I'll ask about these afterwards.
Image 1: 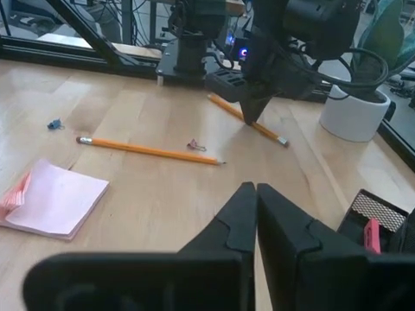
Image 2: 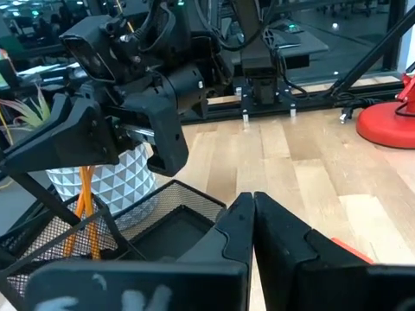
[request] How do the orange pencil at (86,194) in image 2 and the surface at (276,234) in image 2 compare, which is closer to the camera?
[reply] The surface at (276,234) in image 2
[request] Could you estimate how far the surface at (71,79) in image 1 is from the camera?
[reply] 50.9 centimeters
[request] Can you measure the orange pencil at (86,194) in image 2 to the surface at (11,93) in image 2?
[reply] 208.9 centimeters
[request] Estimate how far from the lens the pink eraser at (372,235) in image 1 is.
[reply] 27.4 centimeters
